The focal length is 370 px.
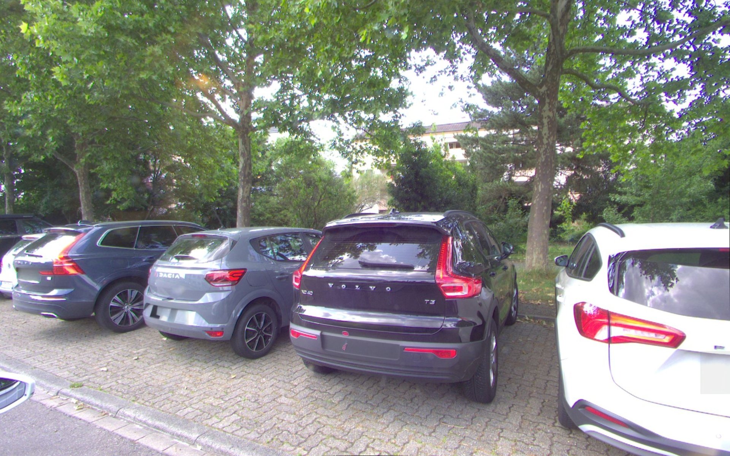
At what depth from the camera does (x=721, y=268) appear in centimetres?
191

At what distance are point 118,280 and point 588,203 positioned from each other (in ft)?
87.3

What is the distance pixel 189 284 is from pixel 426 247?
2.76 m

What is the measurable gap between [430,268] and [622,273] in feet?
3.93

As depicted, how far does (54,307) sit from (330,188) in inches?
610

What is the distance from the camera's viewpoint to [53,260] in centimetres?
499

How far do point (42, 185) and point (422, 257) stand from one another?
39205 millimetres

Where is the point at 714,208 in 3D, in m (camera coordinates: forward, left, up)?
(15.85, -14.84, 1.10)

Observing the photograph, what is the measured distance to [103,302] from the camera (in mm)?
5391

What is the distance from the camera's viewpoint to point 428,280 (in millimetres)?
2801

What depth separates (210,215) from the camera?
3196cm

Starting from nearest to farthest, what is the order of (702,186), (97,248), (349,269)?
(349,269)
(97,248)
(702,186)

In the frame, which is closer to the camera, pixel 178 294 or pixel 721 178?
pixel 178 294

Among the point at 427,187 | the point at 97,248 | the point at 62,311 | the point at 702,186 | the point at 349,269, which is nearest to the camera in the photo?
the point at 349,269

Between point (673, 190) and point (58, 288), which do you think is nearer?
point (58, 288)

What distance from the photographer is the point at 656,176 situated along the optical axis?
46.4 feet

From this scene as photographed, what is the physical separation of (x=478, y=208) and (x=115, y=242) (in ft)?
41.2

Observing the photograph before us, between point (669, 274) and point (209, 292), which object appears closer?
point (669, 274)

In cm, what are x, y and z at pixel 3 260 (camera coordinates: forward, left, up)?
(751, 727, -50)

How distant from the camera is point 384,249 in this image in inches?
118

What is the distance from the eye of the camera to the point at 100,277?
5.36 meters

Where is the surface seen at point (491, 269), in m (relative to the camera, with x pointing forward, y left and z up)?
(3.42, -1.15, -0.31)

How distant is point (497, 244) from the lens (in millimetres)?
4974
